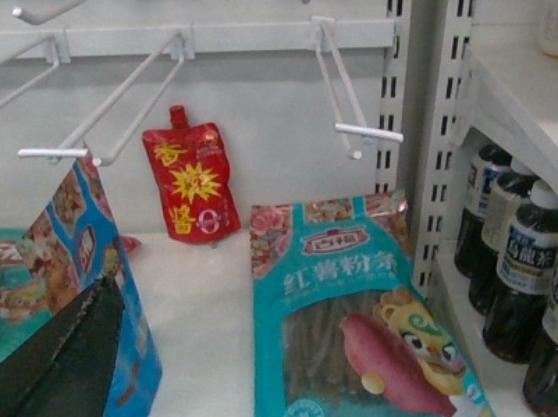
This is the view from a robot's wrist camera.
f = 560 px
What lateral and vertical jog brings the TCP onto the line toward the teal packet near (x=370, y=401) in m?
=> 0.054 metres to the right, 0.324 metres down.
What forward advance puts the fingertips level with the teal packet near (x=370, y=401) in m?
=> 0.227 metres.
